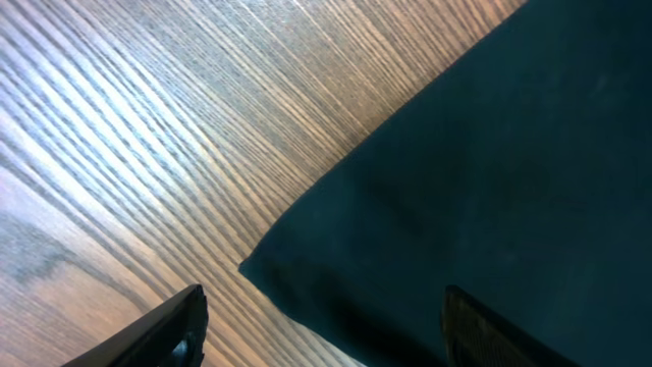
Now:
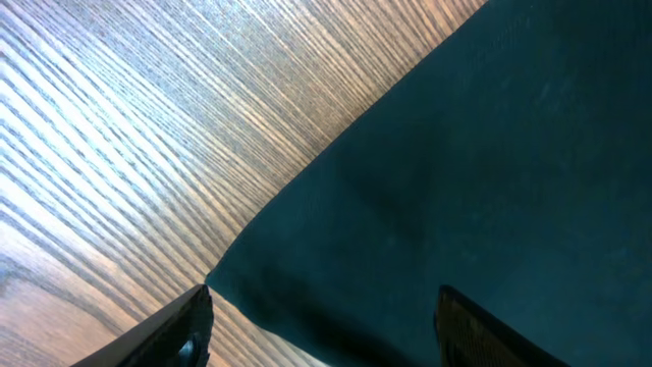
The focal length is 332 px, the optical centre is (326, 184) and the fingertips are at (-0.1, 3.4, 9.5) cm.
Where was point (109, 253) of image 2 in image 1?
[148, 240]
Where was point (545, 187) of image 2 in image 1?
[592, 188]
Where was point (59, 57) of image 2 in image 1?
[110, 49]
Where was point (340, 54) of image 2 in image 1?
[384, 47]
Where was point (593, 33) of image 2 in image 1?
out of view
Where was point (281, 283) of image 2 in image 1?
[311, 279]
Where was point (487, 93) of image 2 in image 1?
[534, 87]
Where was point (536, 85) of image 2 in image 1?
[590, 78]
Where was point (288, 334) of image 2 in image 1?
[319, 329]
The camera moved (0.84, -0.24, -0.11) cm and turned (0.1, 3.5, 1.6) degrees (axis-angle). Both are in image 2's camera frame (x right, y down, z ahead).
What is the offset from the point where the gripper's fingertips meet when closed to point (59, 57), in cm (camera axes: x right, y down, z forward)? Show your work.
In image 1: (110, 49)
Lens distortion: small
With the camera's turn undone = (110, 49) rotated by (-0.1, -3.5, -1.6) degrees = (76, 50)
Disparity in x = 76 - 59 = 17 px
Pixels from centre = 76 - 326 = -250 px
Depth = (focal length · move right - pixels from centre · move ahead) / disparity = (332 · 0.84 - (-250) · (-0.11)) / 17 = (278.88 - 27.5) / 17 = 251.38 / 17 = 14.8 cm
Right of the camera ≈ -12.1 cm
Down from the camera ≈ -5.7 cm
From the fingertips = (right, down, depth) - fingertips = (-12.1, -5.7, 14.8) - (-0.1, 3.4, 9.5) = (-12.0, -9.1, 5.3) cm
Is that point where the fingertips would close? no
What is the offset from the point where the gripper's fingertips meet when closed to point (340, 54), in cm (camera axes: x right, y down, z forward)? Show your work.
In image 1: (384, 47)
Lens distortion: small
With the camera's turn undone = (384, 47) rotated by (-0.1, -3.5, -1.6) degrees = (359, 48)
Disparity in x = 359 - 340 = 19 px
Pixels from centre = 359 - 326 = 33 px
Depth = (focal length · move right - pixels from centre · move ahead) / disparity = (332 · 0.84 - 33 · (-0.11)) / 19 = (278.88 - (-3.63)) / 19 = 282.51 / 19 = 14.9 cm
Right of the camera = (x - centre x) · depth / focal length = (340 - 326) · 14.9 / 332 = 0.6 cm
Down from the camera = (y - centre y) · depth / focal length = (54 - 184) · 14.9 / 332 = -5.8 cm
From the fingertips = (right, down, depth) - fingertips = (0.6, -5.8, 14.9) - (-0.1, 3.4, 9.5) = (0.7, -9.2, 5.4) cm
Is that point where the fingertips would close? no
